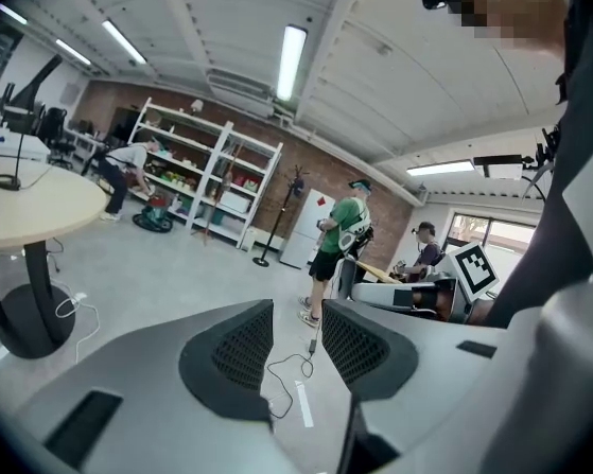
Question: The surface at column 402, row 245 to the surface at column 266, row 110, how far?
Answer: Roughly 4.58 m

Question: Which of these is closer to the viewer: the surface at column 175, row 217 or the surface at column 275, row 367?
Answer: The surface at column 275, row 367

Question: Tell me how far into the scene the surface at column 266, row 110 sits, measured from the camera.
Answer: Roughly 2.39 m

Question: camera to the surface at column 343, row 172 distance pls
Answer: Roughly 3.30 m

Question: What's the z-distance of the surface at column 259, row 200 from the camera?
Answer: Roughly 2.87 m

